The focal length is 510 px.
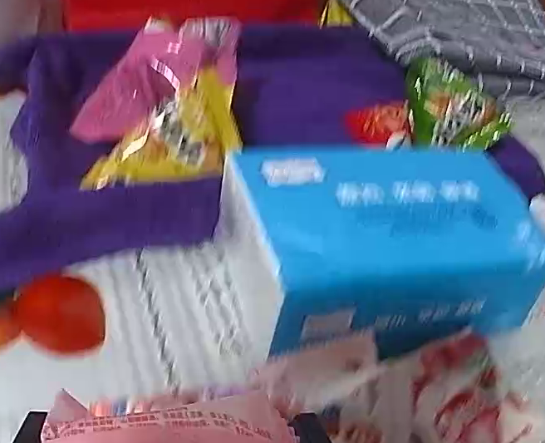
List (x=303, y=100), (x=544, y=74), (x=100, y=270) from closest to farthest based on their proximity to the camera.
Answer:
(x=100, y=270) → (x=303, y=100) → (x=544, y=74)

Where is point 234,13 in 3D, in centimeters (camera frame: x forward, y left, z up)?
(41.4, 2.6, 17.9)

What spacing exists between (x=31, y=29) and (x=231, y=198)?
0.858 ft

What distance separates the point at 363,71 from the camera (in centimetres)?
42.9

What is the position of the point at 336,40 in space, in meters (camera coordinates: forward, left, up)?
(0.442, -0.062, 0.164)

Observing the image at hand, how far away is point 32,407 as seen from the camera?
0.585 feet

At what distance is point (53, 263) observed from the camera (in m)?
0.231

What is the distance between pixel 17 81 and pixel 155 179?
0.188 meters

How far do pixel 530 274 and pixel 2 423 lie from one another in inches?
9.60

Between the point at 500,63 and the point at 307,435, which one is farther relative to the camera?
the point at 500,63

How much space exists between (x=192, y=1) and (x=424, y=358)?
12.88 inches

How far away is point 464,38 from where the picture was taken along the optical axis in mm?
435

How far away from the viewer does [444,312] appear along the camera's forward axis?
21.8cm

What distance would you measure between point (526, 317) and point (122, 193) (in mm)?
221

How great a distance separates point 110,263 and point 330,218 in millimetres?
113

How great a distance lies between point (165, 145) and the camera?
0.837 feet

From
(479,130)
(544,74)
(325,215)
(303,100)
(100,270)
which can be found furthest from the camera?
(544,74)

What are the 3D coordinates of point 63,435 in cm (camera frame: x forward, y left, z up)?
(8.9, 4.1, -4.2)

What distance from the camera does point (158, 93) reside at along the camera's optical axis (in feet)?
0.969

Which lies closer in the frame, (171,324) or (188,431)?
(188,431)

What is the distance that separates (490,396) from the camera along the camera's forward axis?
20.7 cm

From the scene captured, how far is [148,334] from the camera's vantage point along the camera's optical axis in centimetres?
21.7

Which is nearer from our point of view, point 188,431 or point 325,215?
point 188,431
